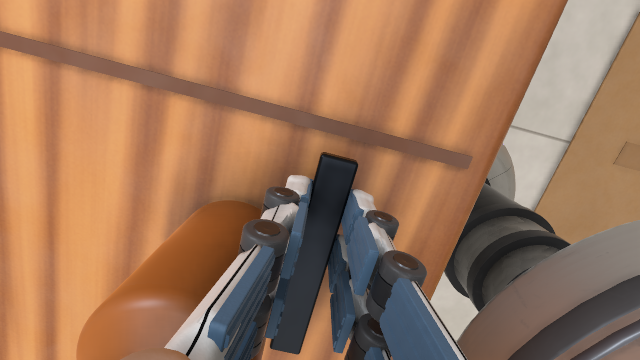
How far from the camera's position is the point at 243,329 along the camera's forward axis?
70mm

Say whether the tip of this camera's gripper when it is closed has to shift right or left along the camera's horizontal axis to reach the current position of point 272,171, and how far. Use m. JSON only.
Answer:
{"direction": "left", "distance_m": 0.030}

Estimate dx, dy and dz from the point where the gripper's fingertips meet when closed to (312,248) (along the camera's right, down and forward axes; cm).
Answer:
(-0.4, 0.8, 1.6)

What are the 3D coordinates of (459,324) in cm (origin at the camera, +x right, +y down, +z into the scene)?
(58.8, 60.9, 124.0)

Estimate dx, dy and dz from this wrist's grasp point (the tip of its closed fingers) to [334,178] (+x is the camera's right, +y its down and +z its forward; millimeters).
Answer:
(7, -30, 3)

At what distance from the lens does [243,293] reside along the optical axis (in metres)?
0.066

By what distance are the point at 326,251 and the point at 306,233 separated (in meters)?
0.015

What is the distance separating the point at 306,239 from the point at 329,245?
0.043ft

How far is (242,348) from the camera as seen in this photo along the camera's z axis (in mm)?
85

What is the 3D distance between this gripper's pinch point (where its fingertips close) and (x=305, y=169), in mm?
55

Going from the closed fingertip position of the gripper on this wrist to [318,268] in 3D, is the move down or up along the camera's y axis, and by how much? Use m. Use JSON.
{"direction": "down", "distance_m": 0.020}

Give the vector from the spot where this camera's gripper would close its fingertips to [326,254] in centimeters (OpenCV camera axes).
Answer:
(0.4, 1.1, 1.7)

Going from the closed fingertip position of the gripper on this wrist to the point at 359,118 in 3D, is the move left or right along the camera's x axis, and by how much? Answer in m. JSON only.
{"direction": "right", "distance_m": 0.023}

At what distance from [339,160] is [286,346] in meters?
0.123

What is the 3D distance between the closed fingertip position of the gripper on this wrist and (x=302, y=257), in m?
0.024

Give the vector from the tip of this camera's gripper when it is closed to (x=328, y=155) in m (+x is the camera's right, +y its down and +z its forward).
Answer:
(0.004, -0.042, 0.000)

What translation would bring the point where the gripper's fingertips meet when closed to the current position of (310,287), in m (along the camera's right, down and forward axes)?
(-0.006, 0.032, 0.023)

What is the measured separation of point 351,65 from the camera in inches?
6.55

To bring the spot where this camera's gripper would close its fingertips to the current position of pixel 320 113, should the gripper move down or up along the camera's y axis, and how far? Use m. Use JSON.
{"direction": "up", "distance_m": 0.069}

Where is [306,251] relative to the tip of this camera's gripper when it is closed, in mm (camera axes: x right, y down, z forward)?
(-8, 10, 16)
